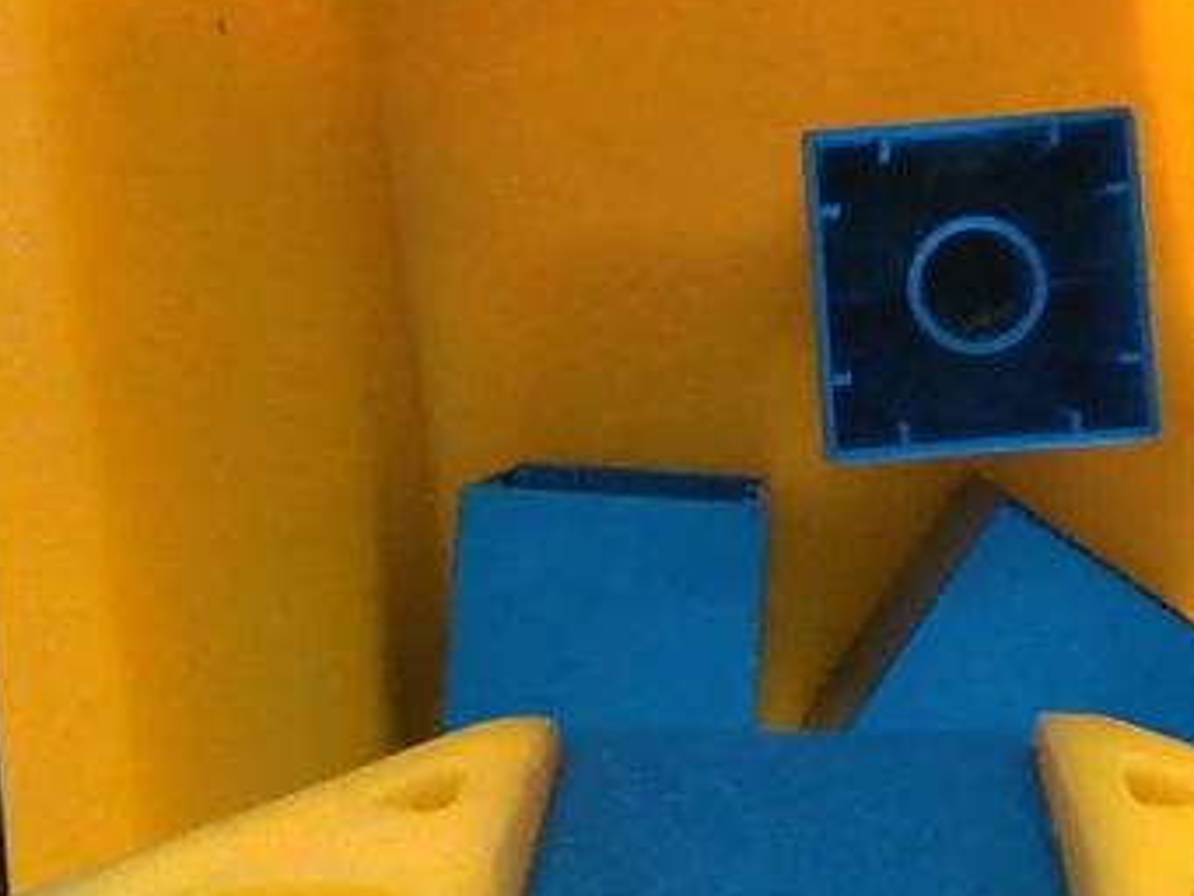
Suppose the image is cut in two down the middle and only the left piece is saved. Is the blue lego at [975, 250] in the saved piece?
No

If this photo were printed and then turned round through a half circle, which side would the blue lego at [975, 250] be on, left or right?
Left

